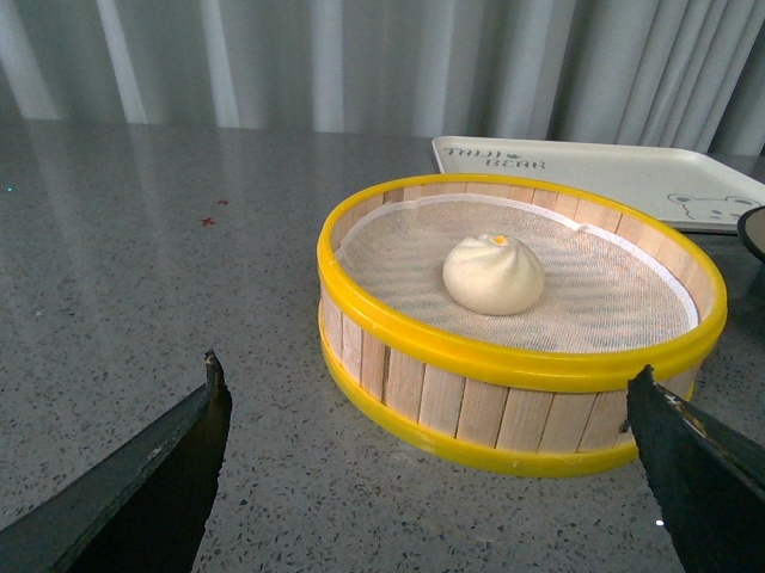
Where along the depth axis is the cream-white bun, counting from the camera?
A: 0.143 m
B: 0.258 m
B
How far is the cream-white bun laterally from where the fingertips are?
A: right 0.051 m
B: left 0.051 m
A
